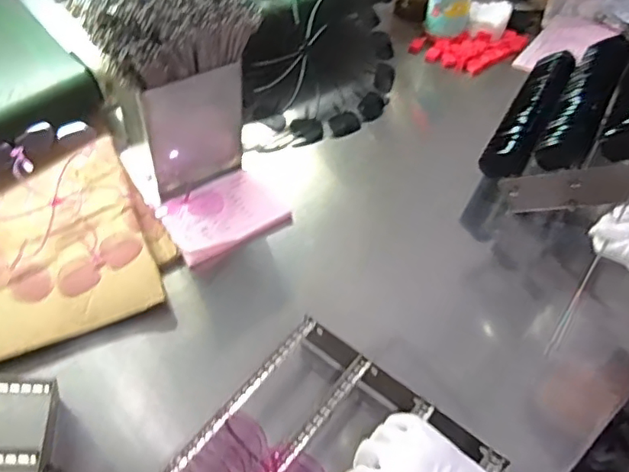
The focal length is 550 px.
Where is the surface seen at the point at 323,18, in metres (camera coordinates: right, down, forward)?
(0.013, -0.401, 1.024)

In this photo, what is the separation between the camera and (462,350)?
1.528 metres

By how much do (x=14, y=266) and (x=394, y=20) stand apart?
35.16 inches

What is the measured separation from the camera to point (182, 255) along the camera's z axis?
2.504 ft

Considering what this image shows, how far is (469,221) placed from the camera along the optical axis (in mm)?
915

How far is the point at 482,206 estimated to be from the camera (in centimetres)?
88.4

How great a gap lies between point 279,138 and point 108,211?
31.9cm

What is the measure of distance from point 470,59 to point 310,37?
1.026 feet

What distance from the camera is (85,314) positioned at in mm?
676

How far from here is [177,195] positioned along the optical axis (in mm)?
850

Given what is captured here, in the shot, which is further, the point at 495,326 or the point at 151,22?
the point at 495,326

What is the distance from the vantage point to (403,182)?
4.528 ft

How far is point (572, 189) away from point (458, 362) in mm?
844

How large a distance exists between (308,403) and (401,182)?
780 mm

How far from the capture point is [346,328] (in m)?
1.552

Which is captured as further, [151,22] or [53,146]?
[53,146]

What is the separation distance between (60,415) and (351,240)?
3.175 feet

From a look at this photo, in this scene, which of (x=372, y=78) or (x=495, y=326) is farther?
(x=495, y=326)

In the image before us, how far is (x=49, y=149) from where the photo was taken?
31.60 inches

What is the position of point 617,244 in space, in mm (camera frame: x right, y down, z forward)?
(332, 7, 686)

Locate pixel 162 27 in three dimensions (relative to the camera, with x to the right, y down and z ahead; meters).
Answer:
(-0.170, -0.234, 0.594)

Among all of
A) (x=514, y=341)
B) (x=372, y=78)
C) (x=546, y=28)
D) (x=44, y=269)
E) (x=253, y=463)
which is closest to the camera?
(x=253, y=463)

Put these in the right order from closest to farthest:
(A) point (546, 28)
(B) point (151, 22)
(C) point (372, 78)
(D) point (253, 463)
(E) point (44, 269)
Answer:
(D) point (253, 463)
(B) point (151, 22)
(E) point (44, 269)
(C) point (372, 78)
(A) point (546, 28)
